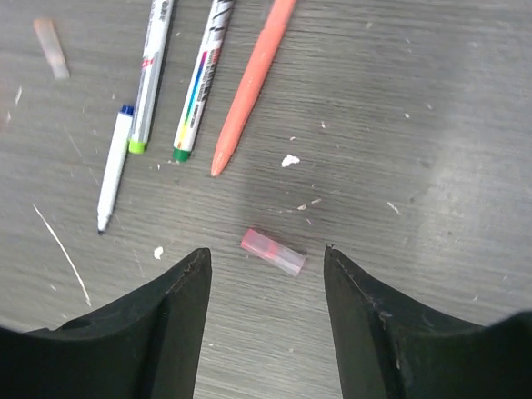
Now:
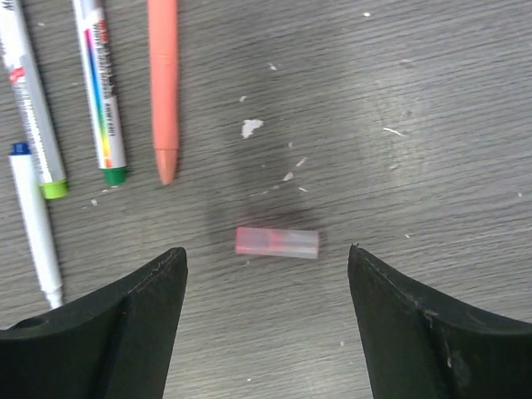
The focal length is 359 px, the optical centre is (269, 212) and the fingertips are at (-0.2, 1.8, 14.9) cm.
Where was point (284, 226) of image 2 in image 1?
[283, 242]
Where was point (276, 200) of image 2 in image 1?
[285, 220]
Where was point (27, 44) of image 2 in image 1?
[163, 45]
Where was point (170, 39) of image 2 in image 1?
[259, 76]
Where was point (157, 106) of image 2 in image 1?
[230, 119]
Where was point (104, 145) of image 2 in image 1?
[182, 131]
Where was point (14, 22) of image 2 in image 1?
[161, 29]
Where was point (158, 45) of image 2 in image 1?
[249, 77]
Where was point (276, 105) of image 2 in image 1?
[314, 153]
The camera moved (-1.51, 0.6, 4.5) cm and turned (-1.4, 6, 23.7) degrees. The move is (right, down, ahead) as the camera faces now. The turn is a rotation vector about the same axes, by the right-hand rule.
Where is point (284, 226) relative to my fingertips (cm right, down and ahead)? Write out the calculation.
In image 1: (283, 242)
Lens distortion: small
Without the rotation = (283, 242) rotated by (1.4, -6, -23.7) degrees = (256, 233)
Shift in x = 256 − 284 = -28 px
Pixels from centre = 256 − 269 = -13 px
Depth = (focal length × move right − pixels from centre × move ahead) ÷ shift = (359 × (-1.51) − (-13) × 4.5) ÷ (-28) = (-542.09 − (-58.5)) ÷ (-28) = -483.59 ÷ (-28) = 17.3 cm
Right of the camera = (x − centre x) × depth ÷ focal length = (284 − 269) × 17.3 ÷ 359 = 0.7 cm
Down from the camera = (y − centre y) × depth ÷ focal length = (226 − 212) × 17.3 ÷ 359 = 0.7 cm
Offset = (right, down, depth) − fingertips = (0.7, 0.7, 17.3) − (-0.2, 1.8, 14.9) = (0.9, -1.1, 2.4) cm
Would the fingertips close on that exact spot? no
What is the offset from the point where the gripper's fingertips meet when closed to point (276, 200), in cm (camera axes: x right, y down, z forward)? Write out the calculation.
In image 1: (285, 220)
Lens distortion: small
Without the rotation = (285, 220) rotated by (1.4, -6, -23.7) degrees = (249, 212)
Shift in x = 249 − 276 = -27 px
Pixels from centre = 249 − 269 = -20 px
Depth = (focal length × move right − pixels from centre × move ahead) ÷ shift = (359 × (-1.51) − (-20) × 4.5) ÷ (-27) = (-542.09 − (-90)) ÷ (-27) = -452.09 ÷ (-27) = 16.7 cm
Right of the camera = (x − centre x) × depth ÷ focal length = (276 − 269) × 16.7 ÷ 359 = 0.3 cm
Down from the camera = (y − centre y) × depth ÷ focal length = (200 − 212) × 16.7 ÷ 359 = -0.6 cm
Offset = (right, down, depth) − fingertips = (0.3, -0.6, 16.7) − (-0.2, 1.8, 14.9) = (0.5, -2.4, 1.8) cm
Would the fingertips close on that exact spot? no
